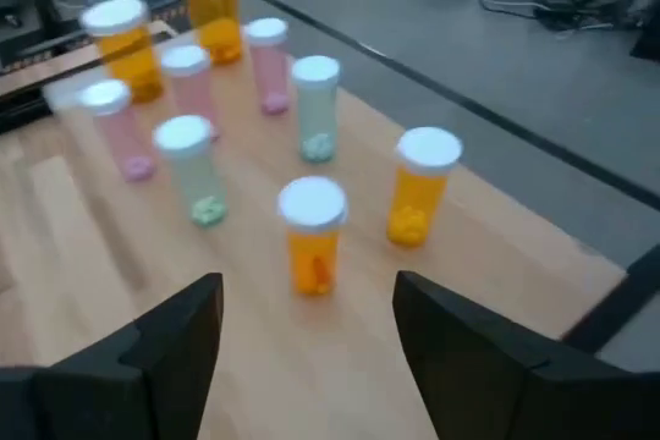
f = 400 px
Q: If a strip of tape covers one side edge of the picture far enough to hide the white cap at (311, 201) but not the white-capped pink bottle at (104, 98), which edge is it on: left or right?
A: Right.
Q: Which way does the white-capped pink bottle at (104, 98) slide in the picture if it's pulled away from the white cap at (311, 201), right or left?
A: Left.
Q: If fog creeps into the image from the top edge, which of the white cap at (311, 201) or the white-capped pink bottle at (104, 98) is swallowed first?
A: The white-capped pink bottle.
